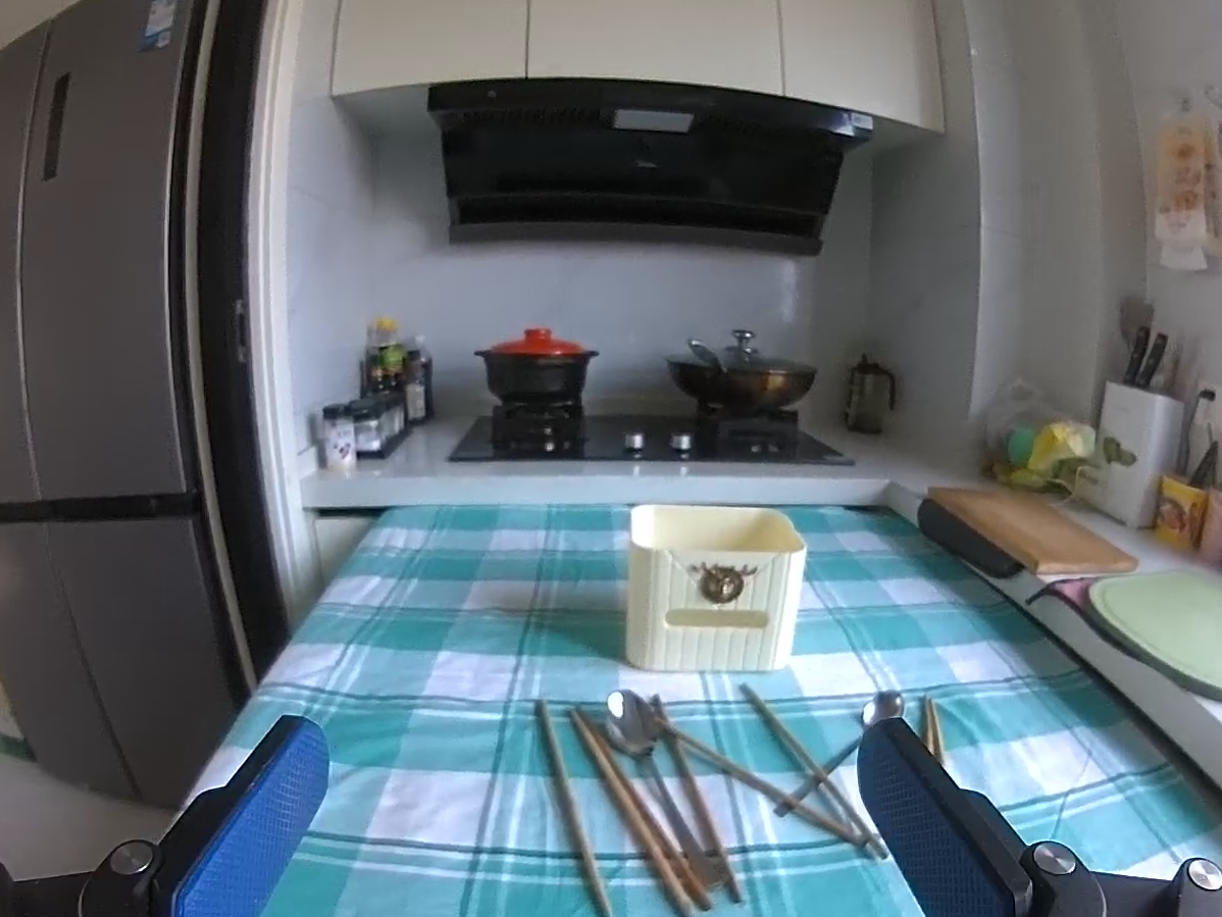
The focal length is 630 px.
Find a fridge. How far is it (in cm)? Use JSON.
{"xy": [88, 274], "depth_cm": 76.6}
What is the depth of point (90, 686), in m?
1.05
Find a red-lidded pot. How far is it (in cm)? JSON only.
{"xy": [536, 366], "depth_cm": 117.1}
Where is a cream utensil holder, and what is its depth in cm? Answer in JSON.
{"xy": [717, 578], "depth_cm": 54.5}
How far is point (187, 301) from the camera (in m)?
0.80
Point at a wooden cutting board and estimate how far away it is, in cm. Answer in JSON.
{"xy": [1040, 537], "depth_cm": 70.6}
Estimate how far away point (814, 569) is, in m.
0.81
